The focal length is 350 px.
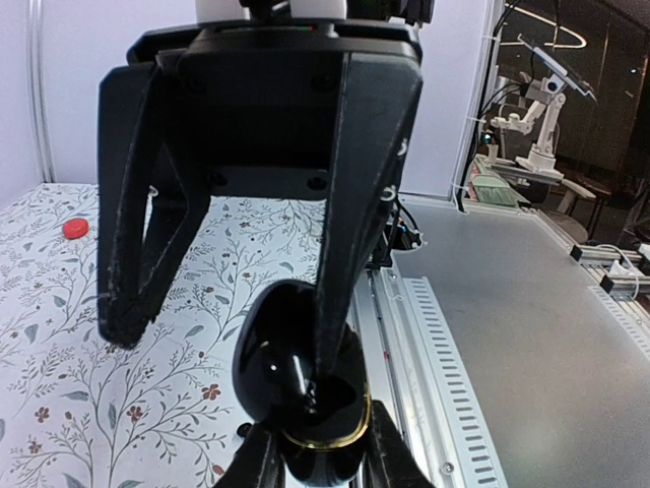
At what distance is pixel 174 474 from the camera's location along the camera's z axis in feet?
0.676

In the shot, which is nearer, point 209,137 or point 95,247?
point 209,137

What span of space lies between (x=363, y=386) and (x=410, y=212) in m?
0.630

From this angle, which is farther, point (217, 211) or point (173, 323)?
point (217, 211)

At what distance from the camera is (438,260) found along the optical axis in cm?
52.4

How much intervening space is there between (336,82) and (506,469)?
1.046ft

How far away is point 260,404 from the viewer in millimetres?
70

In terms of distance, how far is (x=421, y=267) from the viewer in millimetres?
504

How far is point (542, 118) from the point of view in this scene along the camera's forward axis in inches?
41.20

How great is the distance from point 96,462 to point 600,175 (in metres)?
5.285

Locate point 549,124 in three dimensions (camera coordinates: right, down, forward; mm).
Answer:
(841, -423, 1040)

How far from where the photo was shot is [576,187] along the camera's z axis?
1.622m

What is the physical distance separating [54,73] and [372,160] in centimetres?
90.7

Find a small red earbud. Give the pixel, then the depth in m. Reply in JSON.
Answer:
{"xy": [72, 228], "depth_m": 0.469}

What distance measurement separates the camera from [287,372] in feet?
0.232

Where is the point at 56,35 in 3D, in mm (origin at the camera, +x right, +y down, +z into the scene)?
(-618, -475, 541)

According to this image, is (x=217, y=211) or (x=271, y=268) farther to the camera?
(x=217, y=211)

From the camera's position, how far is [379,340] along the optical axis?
0.365m

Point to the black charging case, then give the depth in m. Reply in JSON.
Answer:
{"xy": [305, 408], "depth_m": 0.070}
